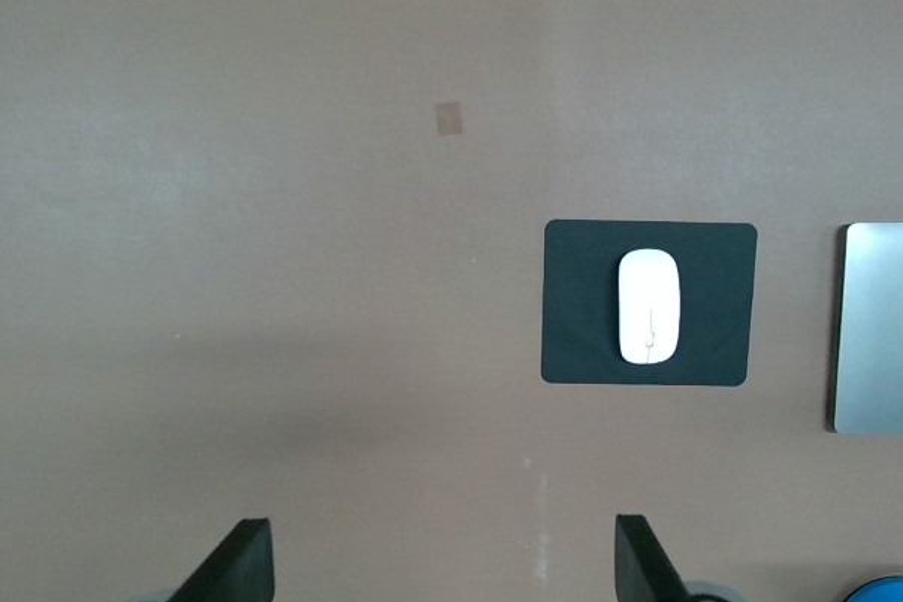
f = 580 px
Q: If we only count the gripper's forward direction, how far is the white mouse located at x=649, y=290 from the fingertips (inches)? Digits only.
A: 15.7
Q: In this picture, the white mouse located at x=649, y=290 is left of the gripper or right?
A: right
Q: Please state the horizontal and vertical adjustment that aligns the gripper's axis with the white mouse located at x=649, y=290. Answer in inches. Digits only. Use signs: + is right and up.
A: [6.7, 1.8]
